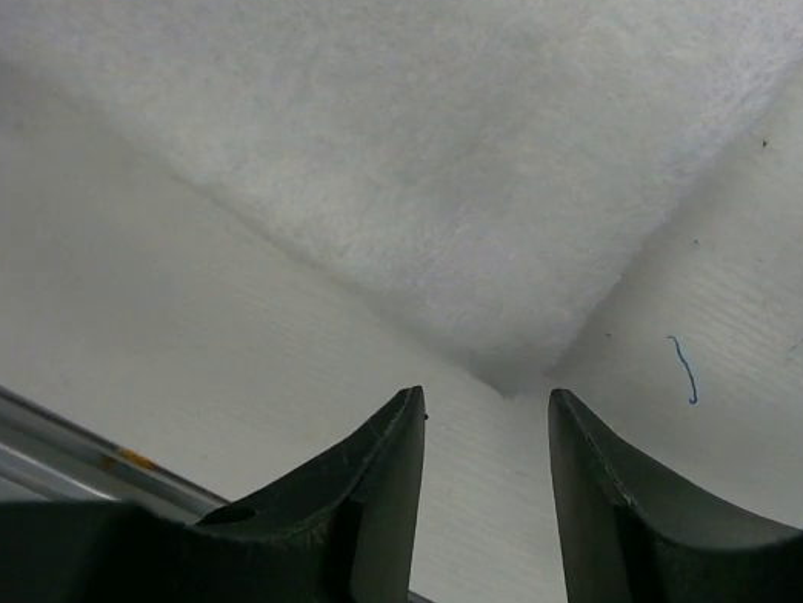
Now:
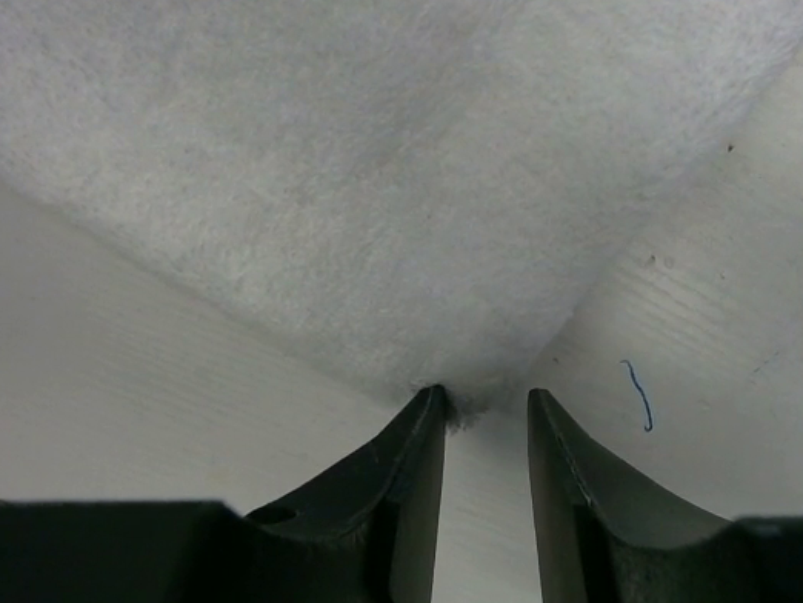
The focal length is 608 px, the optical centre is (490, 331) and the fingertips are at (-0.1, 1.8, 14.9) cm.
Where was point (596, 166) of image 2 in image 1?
[641, 146]
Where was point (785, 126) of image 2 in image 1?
out of view
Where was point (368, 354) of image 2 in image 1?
[443, 312]
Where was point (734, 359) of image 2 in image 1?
[773, 336]
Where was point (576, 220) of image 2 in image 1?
[623, 193]
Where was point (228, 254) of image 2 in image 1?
[340, 225]
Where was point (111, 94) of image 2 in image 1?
[262, 97]
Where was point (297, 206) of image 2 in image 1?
[402, 187]
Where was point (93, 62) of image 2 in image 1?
[250, 71]
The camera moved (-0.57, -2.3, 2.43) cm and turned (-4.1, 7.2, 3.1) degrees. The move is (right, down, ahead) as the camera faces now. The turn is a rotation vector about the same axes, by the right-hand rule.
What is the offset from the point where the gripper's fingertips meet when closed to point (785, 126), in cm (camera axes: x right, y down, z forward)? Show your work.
Same point in image 1: out of view, so can't triangulate
Depth ~ 13.2 cm
Right of the camera = (x - centre x) * depth / focal length = (785 - 490) * 13.2 / 608 = 6.4 cm
Down from the camera = (y - centre y) * depth / focal length = (126 - 331) * 13.2 / 608 = -4.5 cm
From the fingertips = (right, down, depth) - fingertips = (6.4, -4.5, 13.2) - (-0.1, 1.8, 14.9) = (6.5, -6.3, -1.7) cm
Is that point where the fingertips would close? no
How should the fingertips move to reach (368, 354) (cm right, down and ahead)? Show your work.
Same point in image 1: (443, 312)
Lens distortion: small
Without the rotation = (443, 312) rotated by (4.1, -7.2, -3.1) degrees = (362, 272)
Disparity in y = 272 - 354 = -82 px
Pixels from centre = 272 - 331 = -59 px
Depth = (focal length * move down - pixels from centre * move ahead) / disparity = (608 * (-2.3) - (-59) * 2.43) / (-82) = (-1398.4 - (-143.37)) / (-82) = -1255.03 / (-82) = 15.3 cm
Right of the camera = (x - centre x) * depth / focal length = (368 - 490) * 15.3 / 608 = -3.1 cm
Down from the camera = (y - centre y) * depth / focal length = (354 - 331) * 15.3 / 608 = 0.6 cm
From the fingertips = (right, down, depth) - fingertips = (-3.1, 0.6, 15.3) - (-0.1, 1.8, 14.9) = (-3.0, -1.2, 0.4) cm
Is that point where the fingertips would close? maybe
